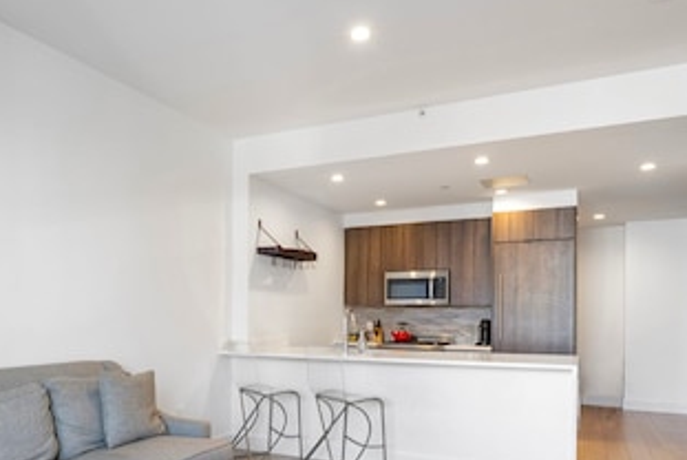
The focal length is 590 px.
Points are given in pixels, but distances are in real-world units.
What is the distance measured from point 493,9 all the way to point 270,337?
11.4 ft

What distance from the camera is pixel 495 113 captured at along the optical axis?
442 centimetres

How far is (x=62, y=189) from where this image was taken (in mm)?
3492

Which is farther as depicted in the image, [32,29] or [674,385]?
[674,385]

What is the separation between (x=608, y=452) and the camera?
17.1 feet

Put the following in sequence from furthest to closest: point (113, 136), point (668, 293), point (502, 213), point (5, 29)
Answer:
point (668, 293) → point (502, 213) → point (113, 136) → point (5, 29)

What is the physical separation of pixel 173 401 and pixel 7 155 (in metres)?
2.14

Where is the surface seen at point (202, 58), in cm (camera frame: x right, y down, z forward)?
(-91, -105, 374)

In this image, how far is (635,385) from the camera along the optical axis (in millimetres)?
7616

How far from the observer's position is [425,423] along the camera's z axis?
4.37 metres

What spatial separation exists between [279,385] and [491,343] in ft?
8.37

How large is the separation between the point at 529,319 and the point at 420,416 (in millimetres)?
2147

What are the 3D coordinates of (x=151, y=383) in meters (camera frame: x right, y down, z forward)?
(-1.24, 0.98, 3.53)

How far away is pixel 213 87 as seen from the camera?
4189 mm

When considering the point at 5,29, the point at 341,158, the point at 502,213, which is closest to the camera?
the point at 5,29

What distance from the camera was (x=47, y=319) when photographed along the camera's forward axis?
130 inches

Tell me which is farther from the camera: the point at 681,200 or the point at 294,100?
the point at 681,200

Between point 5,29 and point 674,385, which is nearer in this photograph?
point 5,29

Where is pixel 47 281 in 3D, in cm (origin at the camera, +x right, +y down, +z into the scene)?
(-178, 31, 332)

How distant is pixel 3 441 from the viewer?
2484 millimetres

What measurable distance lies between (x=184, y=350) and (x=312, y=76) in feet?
7.43

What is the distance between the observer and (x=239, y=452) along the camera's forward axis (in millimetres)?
4786

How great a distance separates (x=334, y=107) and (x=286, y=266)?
196 centimetres
